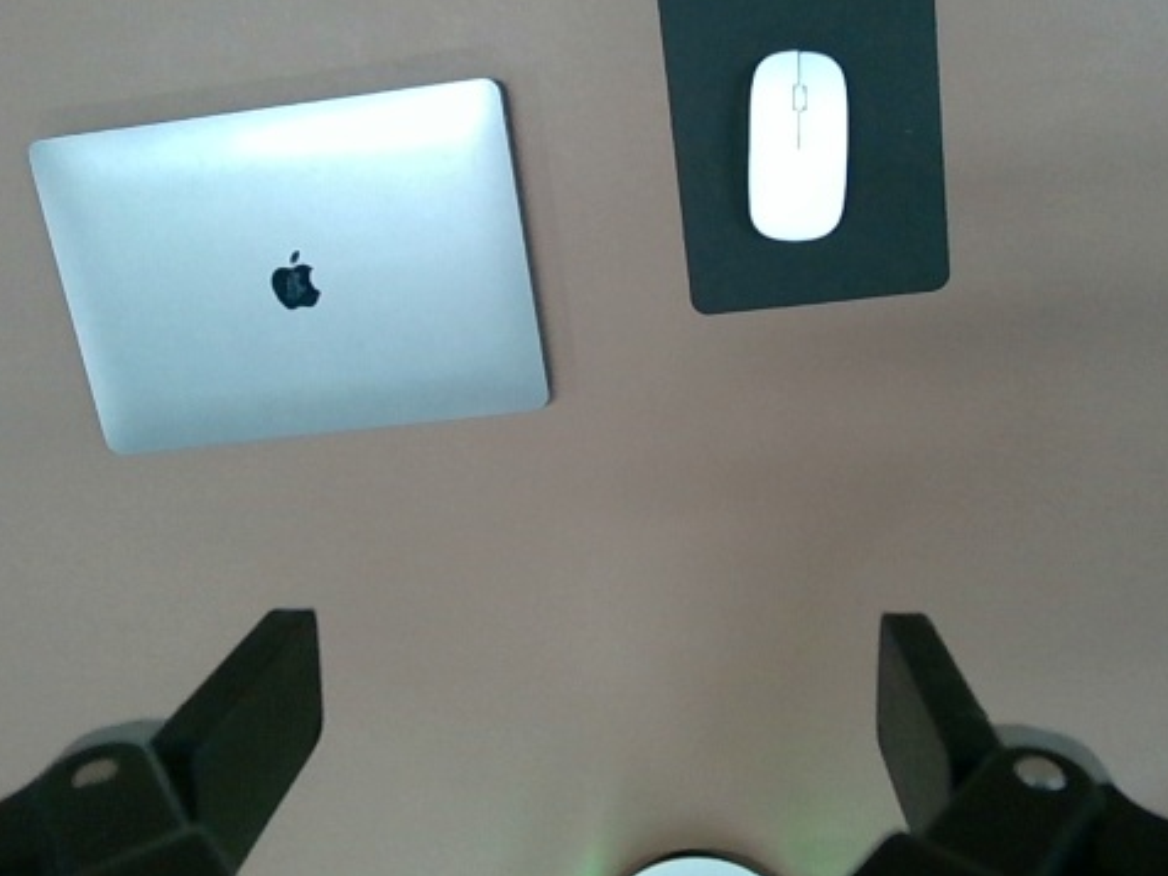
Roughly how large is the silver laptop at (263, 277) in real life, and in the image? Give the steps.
Real size ≈ 30.6 cm
Edges: (70, 304), (524, 241)
Size in pixels = √((524 - 70)² + (304 - 241)²) = 458 px
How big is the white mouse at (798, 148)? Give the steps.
Real size ≈ 11.2 cm
Edges: (798, 52), (798, 241)
Size in pixels = 241 - 52 = 189 px
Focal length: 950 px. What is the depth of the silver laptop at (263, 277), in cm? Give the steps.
Depth = focal length · real size / size in pixels = 950 · 30.6 / 458 = 63.5 cm
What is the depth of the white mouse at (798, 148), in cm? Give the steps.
Depth = focal length · real size / size in pixels = 950 · 11.2 / 189 = 56.3 cm
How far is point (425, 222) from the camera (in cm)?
59.6
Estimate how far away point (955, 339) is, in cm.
61.4
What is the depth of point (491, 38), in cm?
58.1
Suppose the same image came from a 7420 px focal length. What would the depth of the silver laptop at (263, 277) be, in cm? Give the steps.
Depth = focal length · real size / size in pixels = 7420 · 30.6 / 458 = 495.7 cm
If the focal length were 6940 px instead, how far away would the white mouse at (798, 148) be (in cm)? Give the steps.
Depth = focal length · real size / size in pixels = 6940 · 11.2 / 189 = 411.3 cm
